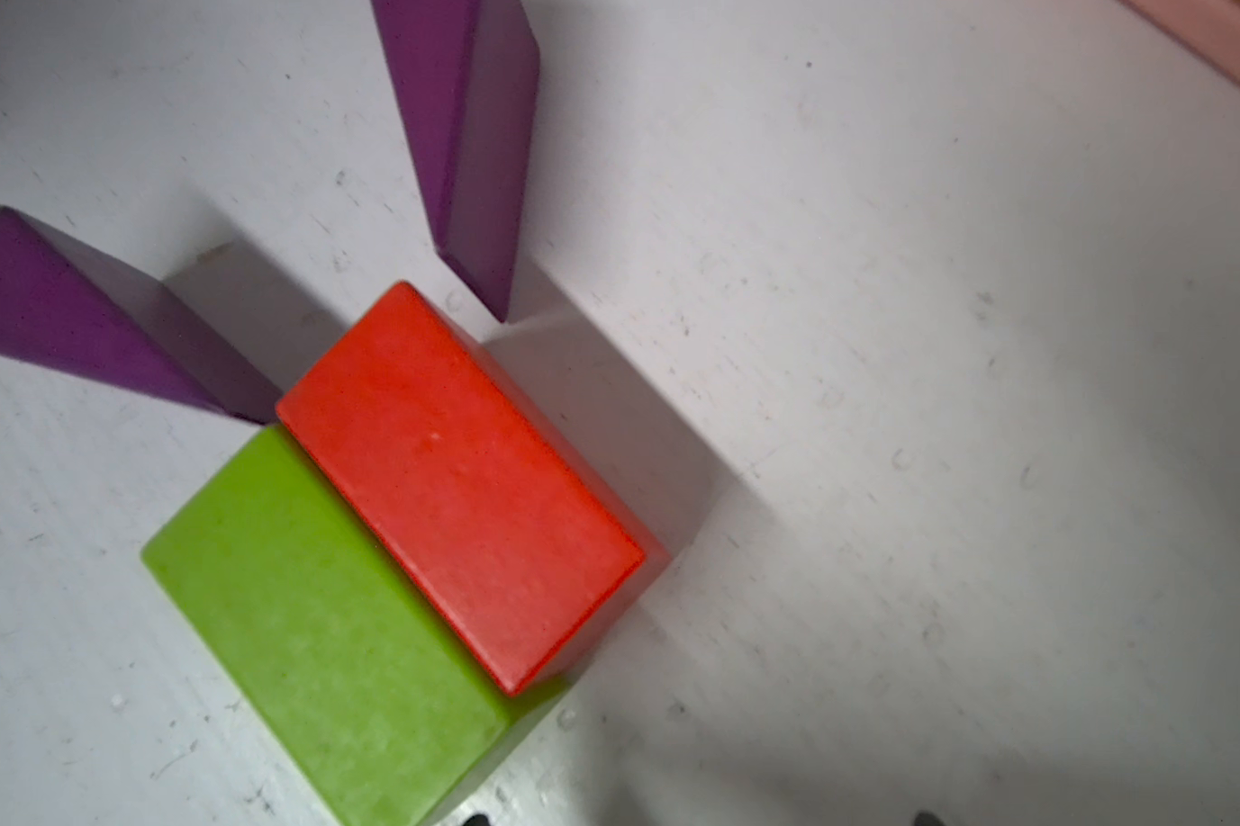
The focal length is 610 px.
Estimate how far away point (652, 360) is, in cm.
12.5
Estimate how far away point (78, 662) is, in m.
0.125
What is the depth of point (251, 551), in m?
0.095
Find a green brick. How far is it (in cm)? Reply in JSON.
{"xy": [367, 688], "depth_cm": 9.1}
